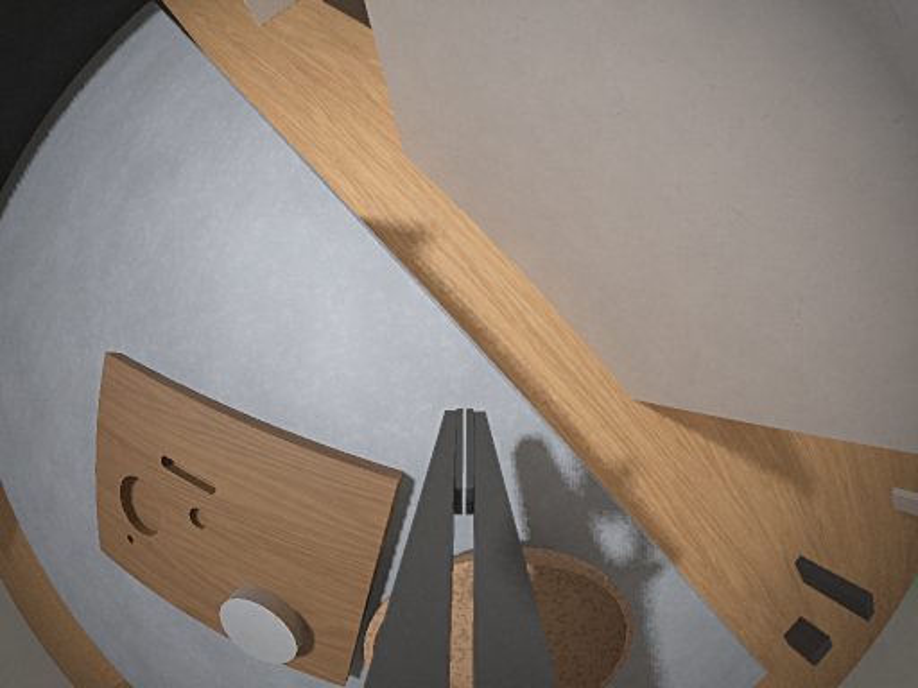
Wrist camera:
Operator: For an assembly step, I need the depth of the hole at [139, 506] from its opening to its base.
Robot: Roughly 0.010m.
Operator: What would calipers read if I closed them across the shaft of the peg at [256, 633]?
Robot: Roughly 0.052m.
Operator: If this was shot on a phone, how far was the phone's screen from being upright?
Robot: Roughly 87 degrees.
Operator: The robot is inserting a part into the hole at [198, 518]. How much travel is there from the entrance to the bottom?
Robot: Roughly 0.006m.
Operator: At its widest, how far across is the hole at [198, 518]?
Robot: Roughly 0.014m.
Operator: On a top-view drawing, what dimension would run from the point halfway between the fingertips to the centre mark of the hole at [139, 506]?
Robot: Roughly 0.229m.
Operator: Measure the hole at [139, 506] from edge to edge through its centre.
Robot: Roughly 0.043m.
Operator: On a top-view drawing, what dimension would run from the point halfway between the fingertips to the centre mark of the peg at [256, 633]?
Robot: Roughly 0.186m.
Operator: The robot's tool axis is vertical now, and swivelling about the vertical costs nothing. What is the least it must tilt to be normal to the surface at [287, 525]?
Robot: Roughly 0 degrees.
